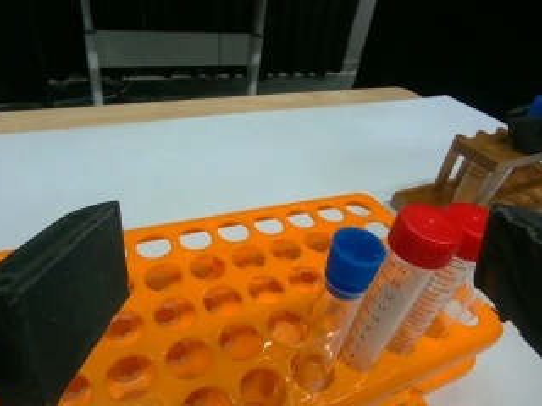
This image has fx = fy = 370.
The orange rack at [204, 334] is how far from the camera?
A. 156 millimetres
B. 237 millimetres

A

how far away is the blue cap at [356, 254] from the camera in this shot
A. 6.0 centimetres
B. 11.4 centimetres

B

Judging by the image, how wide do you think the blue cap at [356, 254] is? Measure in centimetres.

1.5 centimetres

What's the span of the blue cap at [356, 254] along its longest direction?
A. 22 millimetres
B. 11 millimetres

A

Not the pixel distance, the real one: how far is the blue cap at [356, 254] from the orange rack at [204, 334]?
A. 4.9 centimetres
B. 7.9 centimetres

B

